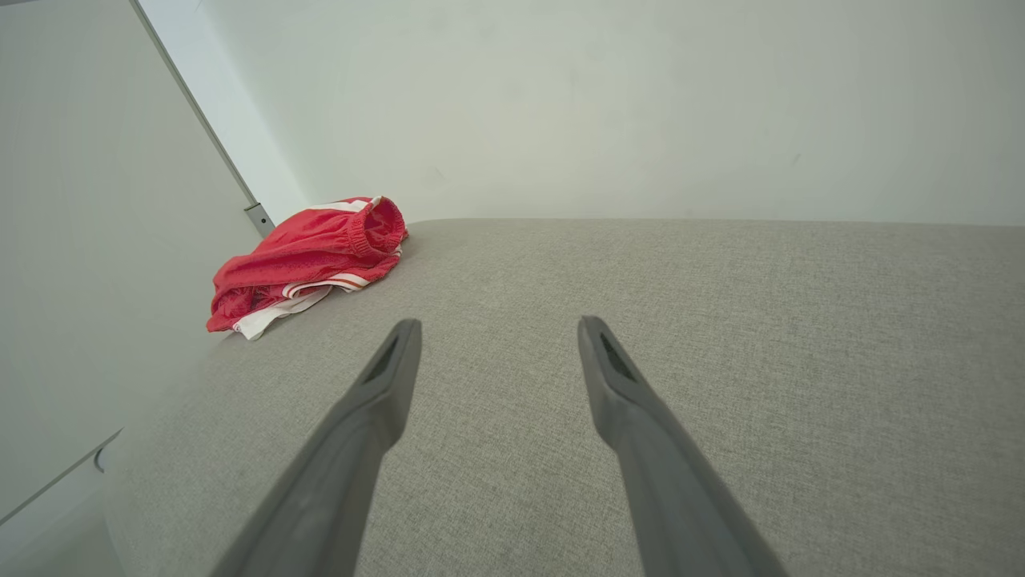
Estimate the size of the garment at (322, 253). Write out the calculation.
True size: about 25.6 cm
Endpoints: (211, 306), (401, 217)
Size in the image = sqrt((401 - 211)^2 + (306 - 217)^2) = 210 px
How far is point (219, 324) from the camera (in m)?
0.461
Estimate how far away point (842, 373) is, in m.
0.188
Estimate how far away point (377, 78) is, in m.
0.734
